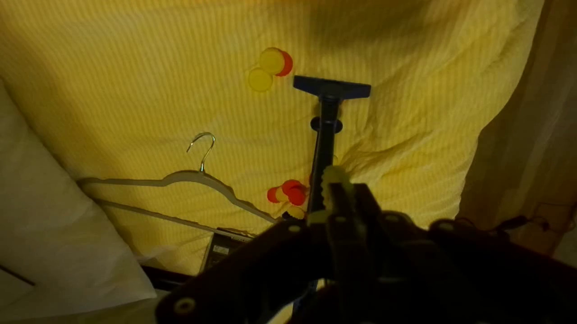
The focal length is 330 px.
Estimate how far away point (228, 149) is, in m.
0.502
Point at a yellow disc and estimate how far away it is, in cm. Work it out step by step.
Position in the image: (259, 78)
Edge pixels: (249, 72), (269, 88)
Size in pixels = sqrt((269 - 249)^2 + (88 - 72)^2) = 26 px
Actual size: about 3.2 cm
Distance = focal length * actual size / size in pixels = 330 * 3.2 / 26 = 40.6 cm
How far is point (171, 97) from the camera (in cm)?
44.7
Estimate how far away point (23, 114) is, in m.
0.476
